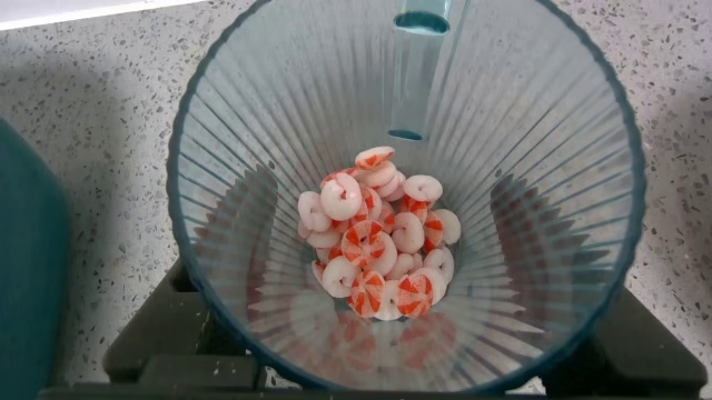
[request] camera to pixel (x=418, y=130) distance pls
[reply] ~13.3 cm.
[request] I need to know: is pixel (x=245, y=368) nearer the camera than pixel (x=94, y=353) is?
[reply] Yes.
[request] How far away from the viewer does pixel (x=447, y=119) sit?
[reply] ~12.4 cm.
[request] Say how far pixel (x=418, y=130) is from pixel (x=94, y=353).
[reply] ~16.7 cm.
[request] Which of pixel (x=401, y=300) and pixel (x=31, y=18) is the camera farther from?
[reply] Pixel (x=31, y=18).
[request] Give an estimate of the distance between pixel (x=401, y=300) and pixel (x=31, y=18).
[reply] ~26.2 cm.
